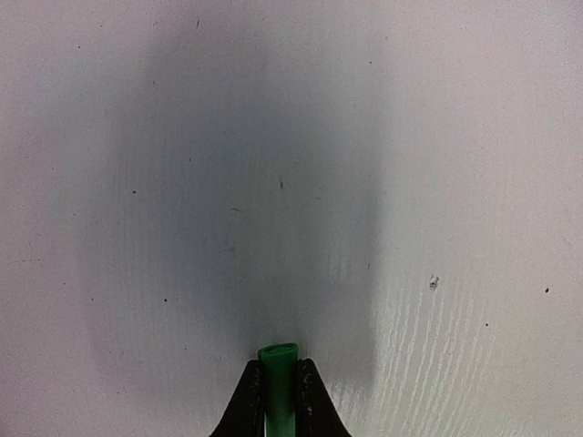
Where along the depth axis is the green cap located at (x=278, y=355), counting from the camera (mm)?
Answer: 89 millimetres
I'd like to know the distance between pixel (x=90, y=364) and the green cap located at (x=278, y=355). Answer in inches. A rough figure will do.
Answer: 3 inches
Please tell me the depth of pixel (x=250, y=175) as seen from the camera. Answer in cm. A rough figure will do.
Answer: 10 centimetres
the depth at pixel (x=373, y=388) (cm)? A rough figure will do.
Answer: 10 centimetres
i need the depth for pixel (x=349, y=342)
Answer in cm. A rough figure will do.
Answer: 10 centimetres
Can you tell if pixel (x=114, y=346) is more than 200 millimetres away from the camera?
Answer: no
